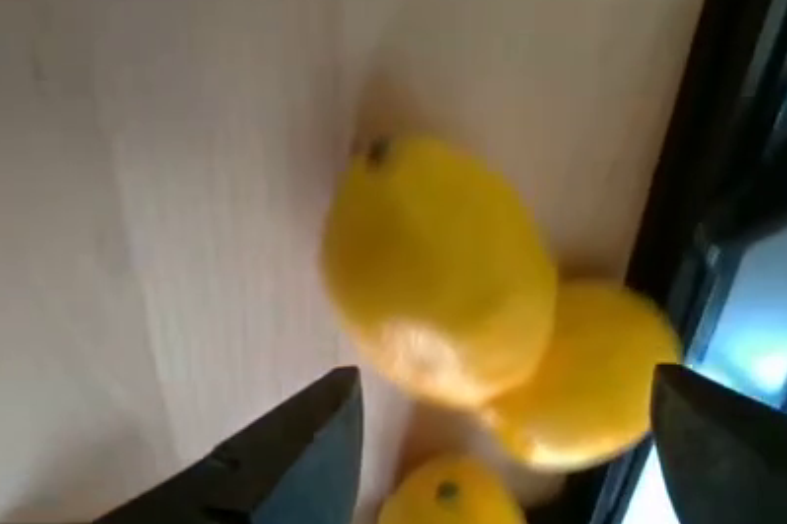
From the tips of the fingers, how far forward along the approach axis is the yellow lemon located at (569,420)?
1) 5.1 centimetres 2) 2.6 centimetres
1)
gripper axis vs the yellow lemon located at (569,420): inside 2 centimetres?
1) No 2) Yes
1)
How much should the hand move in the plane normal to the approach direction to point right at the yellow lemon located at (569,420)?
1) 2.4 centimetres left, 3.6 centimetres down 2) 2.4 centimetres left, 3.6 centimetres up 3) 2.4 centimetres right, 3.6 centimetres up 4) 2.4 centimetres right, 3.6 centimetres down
4)
